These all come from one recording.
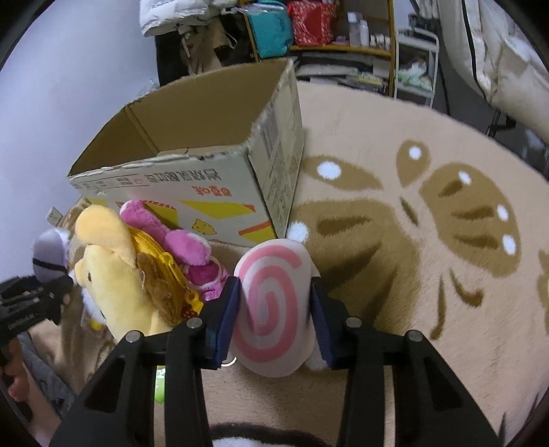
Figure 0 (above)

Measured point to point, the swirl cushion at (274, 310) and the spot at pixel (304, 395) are 83 mm apart.
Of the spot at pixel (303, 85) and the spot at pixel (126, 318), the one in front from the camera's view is the spot at pixel (126, 318).
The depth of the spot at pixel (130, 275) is 97 mm.
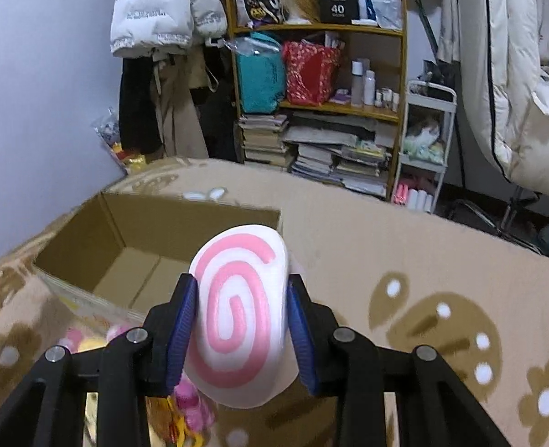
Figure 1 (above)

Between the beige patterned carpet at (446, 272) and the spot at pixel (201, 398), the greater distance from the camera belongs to the beige patterned carpet at (446, 272).
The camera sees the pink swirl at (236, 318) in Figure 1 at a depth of 107 mm.
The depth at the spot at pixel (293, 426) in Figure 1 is 212 mm.
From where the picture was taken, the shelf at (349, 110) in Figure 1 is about 987 mm away.
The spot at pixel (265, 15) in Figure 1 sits 881 mm from the camera.
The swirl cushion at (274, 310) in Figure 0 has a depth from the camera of 102 mm.
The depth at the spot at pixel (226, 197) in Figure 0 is 126 mm.
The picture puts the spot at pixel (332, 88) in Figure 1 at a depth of 1036 mm.
